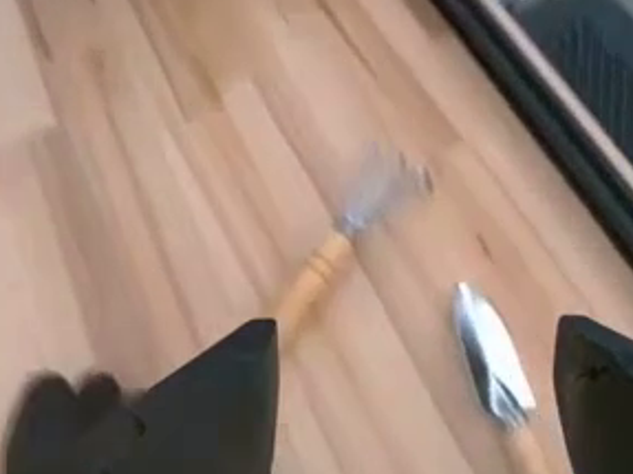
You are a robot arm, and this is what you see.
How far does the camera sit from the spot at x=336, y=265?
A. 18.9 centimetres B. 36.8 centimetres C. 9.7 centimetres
B
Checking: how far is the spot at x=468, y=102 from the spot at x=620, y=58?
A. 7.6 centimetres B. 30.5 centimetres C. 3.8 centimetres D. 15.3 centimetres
B
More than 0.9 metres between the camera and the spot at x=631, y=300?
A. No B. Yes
A
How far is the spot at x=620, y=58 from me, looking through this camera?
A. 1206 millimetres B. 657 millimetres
B
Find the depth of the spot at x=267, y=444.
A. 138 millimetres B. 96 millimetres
B
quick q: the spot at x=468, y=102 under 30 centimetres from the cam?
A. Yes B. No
B
